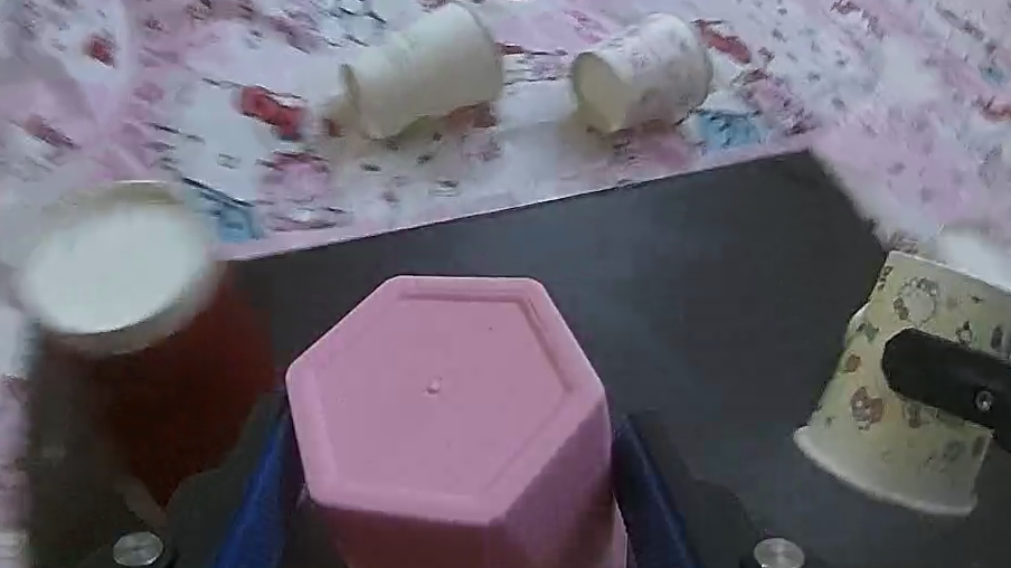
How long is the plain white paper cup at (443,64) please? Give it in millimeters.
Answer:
91 mm
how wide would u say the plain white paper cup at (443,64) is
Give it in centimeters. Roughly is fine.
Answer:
5 cm
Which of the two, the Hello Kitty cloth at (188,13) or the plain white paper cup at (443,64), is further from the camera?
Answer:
the Hello Kitty cloth
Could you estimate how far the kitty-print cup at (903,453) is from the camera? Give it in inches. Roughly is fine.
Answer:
7 in
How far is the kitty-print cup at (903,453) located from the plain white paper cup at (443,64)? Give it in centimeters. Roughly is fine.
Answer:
31 cm
